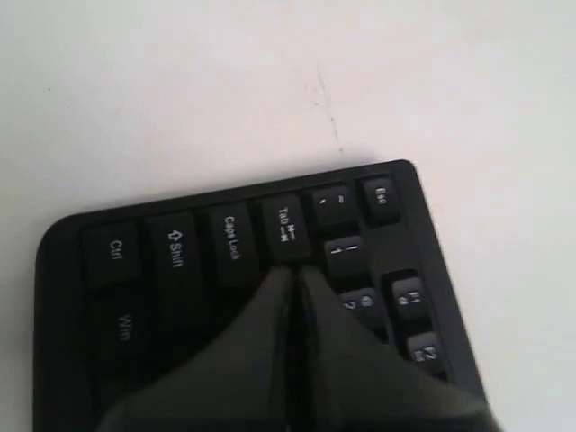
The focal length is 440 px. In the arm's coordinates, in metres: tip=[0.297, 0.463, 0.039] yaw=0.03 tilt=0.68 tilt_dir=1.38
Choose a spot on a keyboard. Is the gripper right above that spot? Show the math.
Keyboard: pixel (142, 283)
Going straight down, the gripper lands at: (265, 325)
Offset right in the picture ≈ -0.044 m
Offset up in the picture ≈ 0.012 m
Picture right, in the arm's axes = (cos(yaw), sin(yaw)) = (cos(0.03), sin(0.03)) = (1.000, 0.030)
Picture up, in the arm's axes = (-sin(yaw), cos(yaw)) = (-0.030, 1.000)
Move = offset right × picture right + offset up × picture up = -0.044 × (1.000, 0.030) + 0.012 × (-0.030, 1.000) = (-0.044, 0.011) m
Target = tip + move = (0.297, 0.463) + (-0.044, 0.011) = (0.253, 0.474) m
Distance to move = √((-0.044)² + 0.011²) = 0.045 m
Lined up (within 0.02 m)? 0.045 ≥ 0.02, so no
